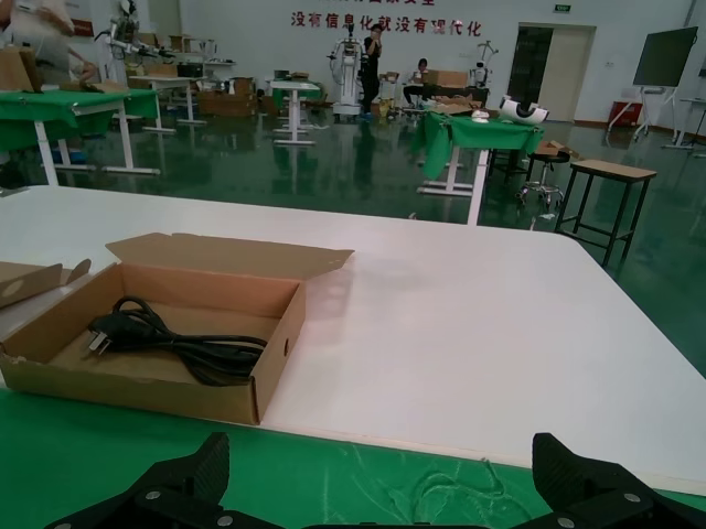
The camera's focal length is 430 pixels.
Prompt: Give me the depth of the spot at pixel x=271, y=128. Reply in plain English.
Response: From the lens, the spot at pixel x=271, y=128 is about 6031 millimeters away.

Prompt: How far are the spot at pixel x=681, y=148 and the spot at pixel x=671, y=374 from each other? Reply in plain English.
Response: The estimated distance from the spot at pixel x=671, y=374 to the spot at pixel x=681, y=148 is 7267 millimeters.

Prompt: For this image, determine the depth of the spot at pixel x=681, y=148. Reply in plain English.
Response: The spot at pixel x=681, y=148 has a depth from the camera of 6061 millimeters.

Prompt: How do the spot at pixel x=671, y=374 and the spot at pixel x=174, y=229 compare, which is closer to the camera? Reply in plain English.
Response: Out of the spot at pixel x=671, y=374 and the spot at pixel x=174, y=229, closest to the camera is the spot at pixel x=671, y=374.

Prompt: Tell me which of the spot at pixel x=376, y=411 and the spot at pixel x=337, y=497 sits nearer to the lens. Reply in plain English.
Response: Looking at the spot at pixel x=376, y=411 and the spot at pixel x=337, y=497, the camera sits closer to the spot at pixel x=337, y=497.

